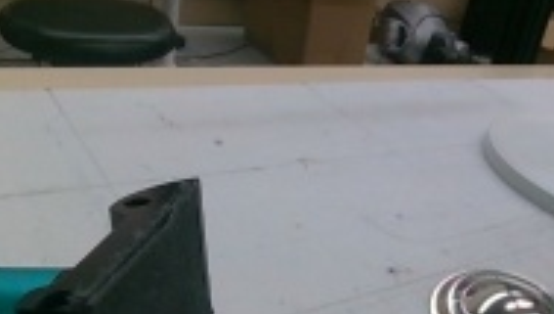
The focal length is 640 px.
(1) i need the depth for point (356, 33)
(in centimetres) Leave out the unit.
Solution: 249.5
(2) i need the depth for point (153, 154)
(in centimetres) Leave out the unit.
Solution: 39.6
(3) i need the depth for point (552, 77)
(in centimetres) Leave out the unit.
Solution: 72.2
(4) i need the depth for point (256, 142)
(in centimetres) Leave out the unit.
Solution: 43.2
